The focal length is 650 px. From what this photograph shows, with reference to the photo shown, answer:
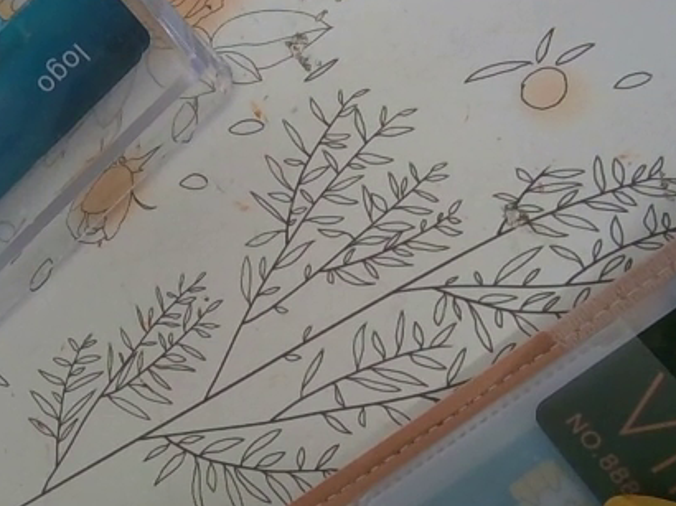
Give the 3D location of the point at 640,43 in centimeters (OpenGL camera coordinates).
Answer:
(5.4, 3.7, -12.4)

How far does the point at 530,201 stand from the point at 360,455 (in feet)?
0.179

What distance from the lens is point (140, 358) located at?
127mm

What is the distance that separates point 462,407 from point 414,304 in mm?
20

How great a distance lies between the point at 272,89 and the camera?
0.136 m

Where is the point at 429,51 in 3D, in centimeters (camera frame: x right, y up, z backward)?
(1.7, 3.9, -13.2)

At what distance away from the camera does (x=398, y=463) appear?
4.48 inches

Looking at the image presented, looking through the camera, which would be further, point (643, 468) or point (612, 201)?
point (612, 201)

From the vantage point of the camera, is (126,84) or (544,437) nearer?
(544,437)

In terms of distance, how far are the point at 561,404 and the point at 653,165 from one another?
0.046m

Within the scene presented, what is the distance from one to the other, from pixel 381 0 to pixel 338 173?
1.47 inches

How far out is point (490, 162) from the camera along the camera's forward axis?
0.407 feet

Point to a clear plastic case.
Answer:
[165,86]

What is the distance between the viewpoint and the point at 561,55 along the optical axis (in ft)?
0.415

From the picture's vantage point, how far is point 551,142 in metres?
0.123

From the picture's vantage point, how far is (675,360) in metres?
0.096

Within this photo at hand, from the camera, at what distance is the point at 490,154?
0.408ft
